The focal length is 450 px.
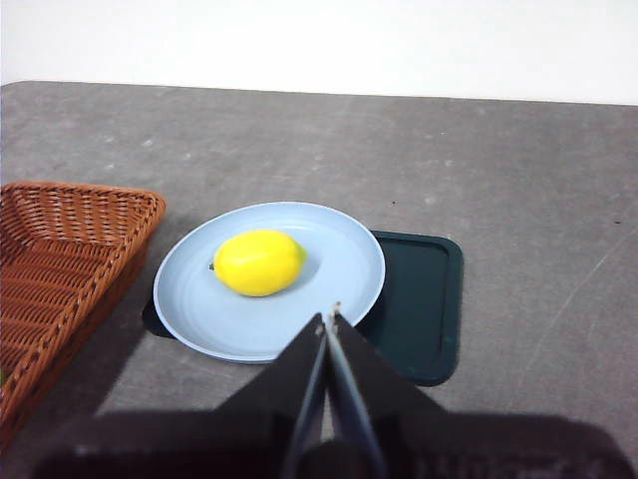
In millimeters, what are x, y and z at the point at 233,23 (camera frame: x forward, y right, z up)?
(730, -151, 347)

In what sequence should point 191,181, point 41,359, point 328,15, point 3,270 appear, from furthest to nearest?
point 328,15
point 191,181
point 3,270
point 41,359

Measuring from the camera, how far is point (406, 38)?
2.232 ft

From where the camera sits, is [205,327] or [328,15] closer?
[205,327]

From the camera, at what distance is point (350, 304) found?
37.6cm

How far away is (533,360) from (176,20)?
73.2 centimetres

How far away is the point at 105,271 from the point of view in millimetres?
358

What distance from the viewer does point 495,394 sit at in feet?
1.064

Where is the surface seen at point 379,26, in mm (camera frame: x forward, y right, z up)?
(679, 79, 319)

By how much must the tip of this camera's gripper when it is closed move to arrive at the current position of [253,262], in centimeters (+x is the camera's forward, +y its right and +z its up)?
(23.9, -6.0, 1.0)

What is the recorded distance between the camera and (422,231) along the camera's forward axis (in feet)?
1.540

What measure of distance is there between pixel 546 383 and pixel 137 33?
0.809 m

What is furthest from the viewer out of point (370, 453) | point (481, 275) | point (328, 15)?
point (328, 15)

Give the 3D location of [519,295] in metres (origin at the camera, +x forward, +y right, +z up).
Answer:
(0.393, 0.168, -0.050)

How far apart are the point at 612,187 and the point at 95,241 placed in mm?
564

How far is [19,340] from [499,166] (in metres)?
0.531

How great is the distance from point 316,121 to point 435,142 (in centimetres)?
18.3

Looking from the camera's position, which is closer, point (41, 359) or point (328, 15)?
point (41, 359)

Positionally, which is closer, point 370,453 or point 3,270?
point 370,453

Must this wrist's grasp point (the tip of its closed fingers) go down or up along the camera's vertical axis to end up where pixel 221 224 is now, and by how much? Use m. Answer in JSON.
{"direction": "up", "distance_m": 0.044}

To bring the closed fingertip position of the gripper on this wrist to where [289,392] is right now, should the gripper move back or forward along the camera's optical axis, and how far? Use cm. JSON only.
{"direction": "back", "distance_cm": 3.9}

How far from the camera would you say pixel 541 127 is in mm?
621

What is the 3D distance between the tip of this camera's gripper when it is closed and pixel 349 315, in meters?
0.241

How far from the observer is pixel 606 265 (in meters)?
0.414

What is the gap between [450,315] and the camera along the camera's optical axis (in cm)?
37.1

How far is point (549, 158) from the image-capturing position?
1.840 ft

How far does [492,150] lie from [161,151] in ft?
1.478
